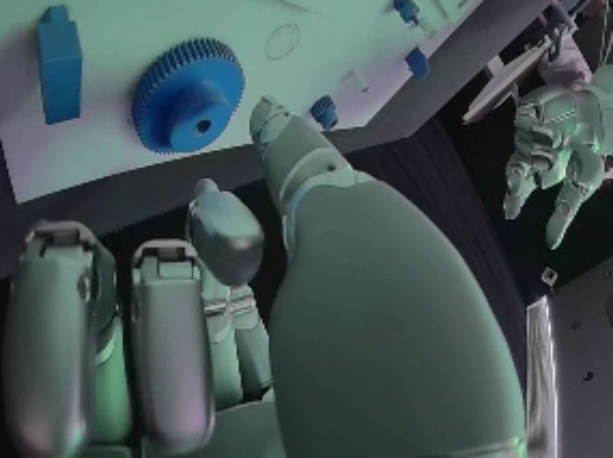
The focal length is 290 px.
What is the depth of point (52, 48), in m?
0.06
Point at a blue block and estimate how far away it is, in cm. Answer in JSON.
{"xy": [59, 37], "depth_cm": 6.4}
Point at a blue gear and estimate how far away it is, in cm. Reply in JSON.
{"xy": [183, 102], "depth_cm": 12.5}
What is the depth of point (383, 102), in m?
0.37
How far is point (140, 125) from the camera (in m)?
0.13
